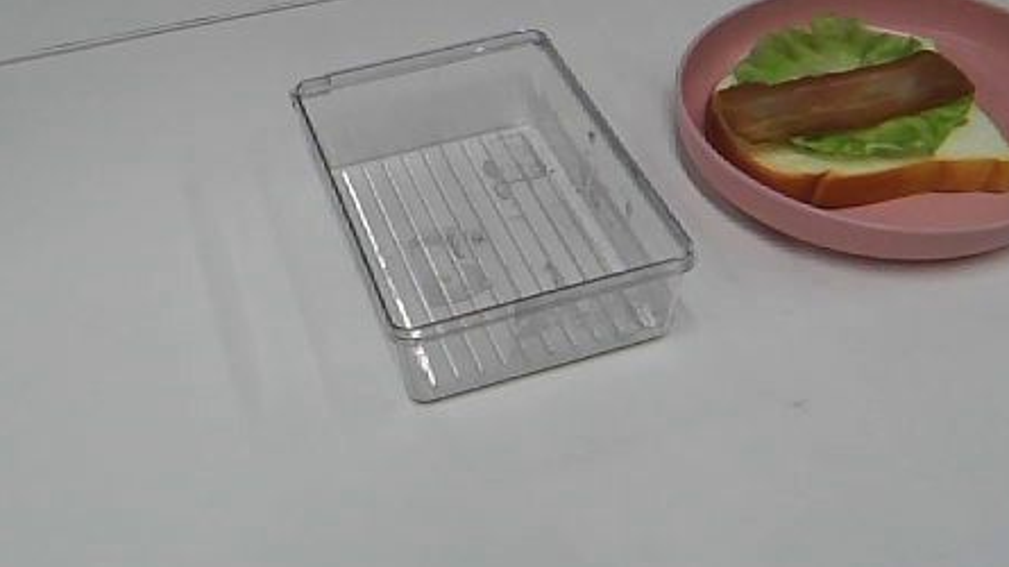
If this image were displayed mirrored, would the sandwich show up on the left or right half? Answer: left
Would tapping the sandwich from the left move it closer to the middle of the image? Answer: no
